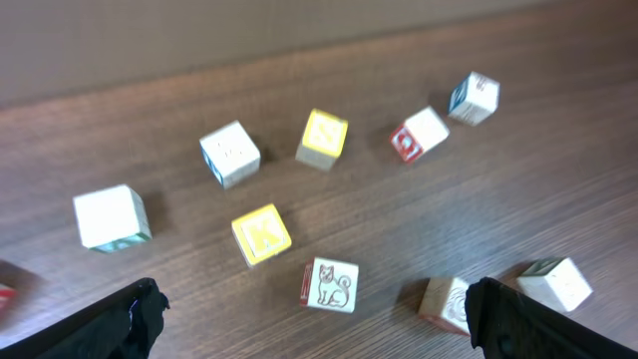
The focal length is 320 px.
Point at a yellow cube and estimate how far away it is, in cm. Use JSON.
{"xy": [260, 232], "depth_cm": 21.0}
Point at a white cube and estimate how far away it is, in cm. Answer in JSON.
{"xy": [110, 208], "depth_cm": 19.4}
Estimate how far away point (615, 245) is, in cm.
31.2
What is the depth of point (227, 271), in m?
0.23
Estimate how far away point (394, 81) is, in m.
0.32
